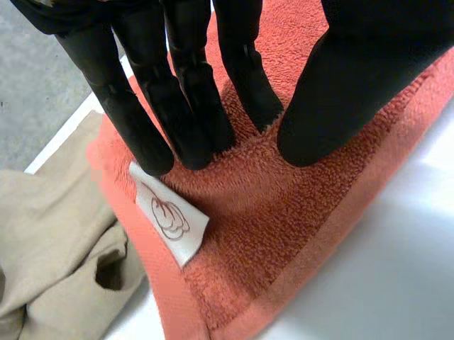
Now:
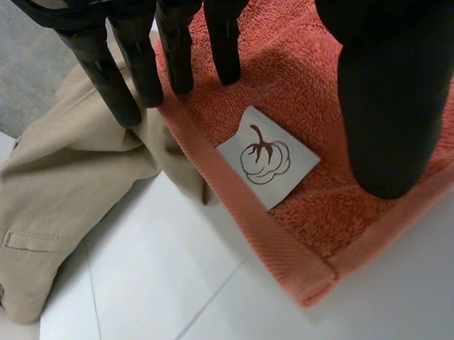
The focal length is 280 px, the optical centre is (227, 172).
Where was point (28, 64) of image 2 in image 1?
out of view
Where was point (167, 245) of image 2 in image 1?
out of view
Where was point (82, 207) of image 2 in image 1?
out of view
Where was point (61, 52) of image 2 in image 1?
out of view
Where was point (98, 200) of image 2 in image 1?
out of view
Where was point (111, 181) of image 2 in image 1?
out of view
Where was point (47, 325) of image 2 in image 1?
out of view
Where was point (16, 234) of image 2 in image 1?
out of view
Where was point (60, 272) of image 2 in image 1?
out of view
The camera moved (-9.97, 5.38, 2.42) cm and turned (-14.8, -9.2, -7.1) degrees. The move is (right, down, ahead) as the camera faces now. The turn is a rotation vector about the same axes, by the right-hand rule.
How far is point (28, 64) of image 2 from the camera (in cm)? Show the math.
In image 1: out of view, so can't triangulate
Estimated depth ~ 49.2 cm
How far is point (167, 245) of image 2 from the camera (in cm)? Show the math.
In image 1: out of view, so can't triangulate
Estimated depth ~ 18.0 cm
